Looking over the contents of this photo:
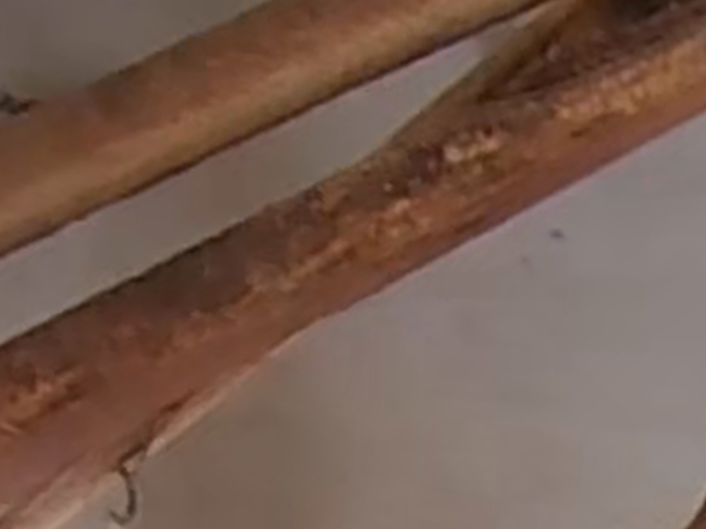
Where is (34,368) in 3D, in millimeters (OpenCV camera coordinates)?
(-111, 36, 493)

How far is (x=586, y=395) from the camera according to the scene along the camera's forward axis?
147.0cm

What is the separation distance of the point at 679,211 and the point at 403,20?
3.180 feet

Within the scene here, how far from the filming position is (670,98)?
581 mm

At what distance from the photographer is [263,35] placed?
563 mm

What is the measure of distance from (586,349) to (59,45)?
64.0cm

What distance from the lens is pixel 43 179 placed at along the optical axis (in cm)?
53.9

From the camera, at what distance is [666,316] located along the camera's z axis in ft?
4.90

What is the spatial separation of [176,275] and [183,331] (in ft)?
0.07

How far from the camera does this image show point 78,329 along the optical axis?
0.50 m

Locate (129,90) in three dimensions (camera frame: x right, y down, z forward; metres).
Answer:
(-0.086, -0.067, 0.544)

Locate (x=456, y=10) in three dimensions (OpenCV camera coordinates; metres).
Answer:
(0.042, -0.104, 0.596)

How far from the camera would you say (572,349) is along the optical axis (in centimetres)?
147.0

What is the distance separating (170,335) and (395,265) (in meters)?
0.09

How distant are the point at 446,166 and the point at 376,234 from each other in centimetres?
4.0

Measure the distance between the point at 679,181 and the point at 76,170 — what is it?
41.52 inches

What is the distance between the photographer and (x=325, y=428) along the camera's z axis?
4.285 feet

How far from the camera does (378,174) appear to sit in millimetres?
542
